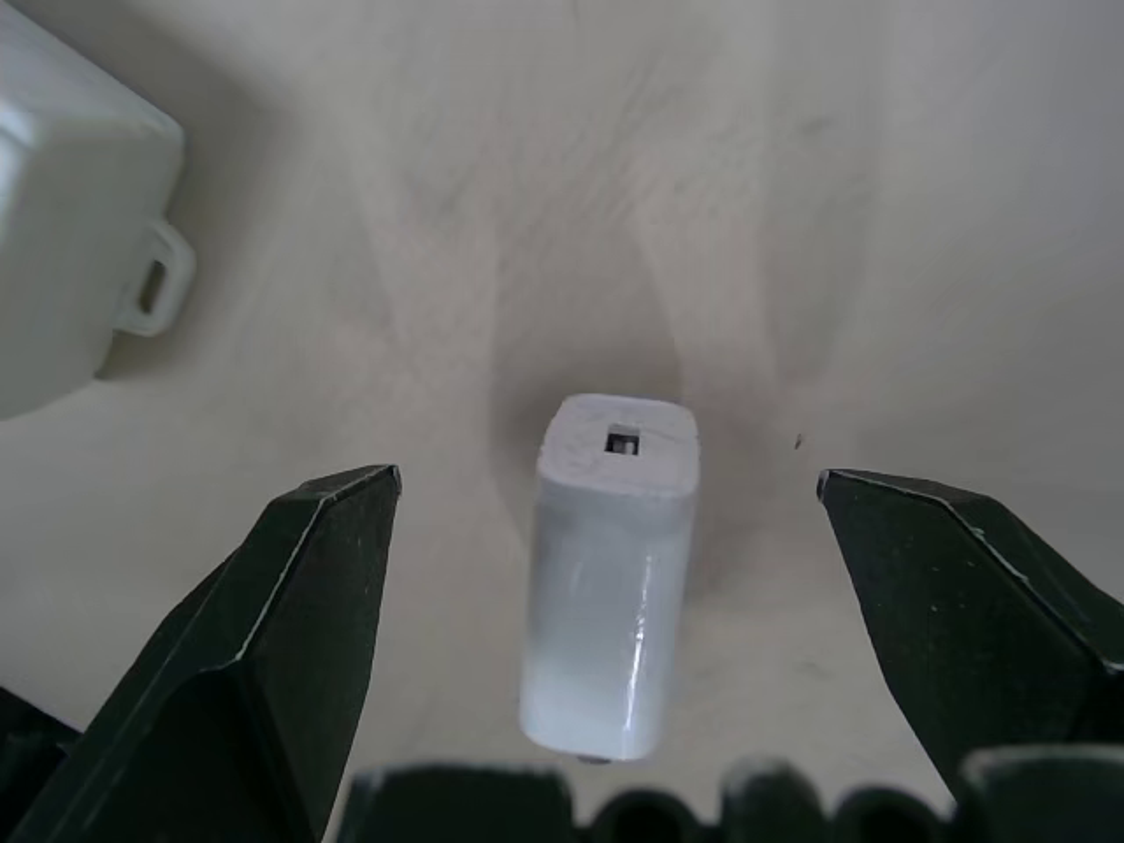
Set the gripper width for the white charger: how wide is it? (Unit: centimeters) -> 2.0
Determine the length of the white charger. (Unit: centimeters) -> 5.2
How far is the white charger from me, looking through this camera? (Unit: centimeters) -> 9.0
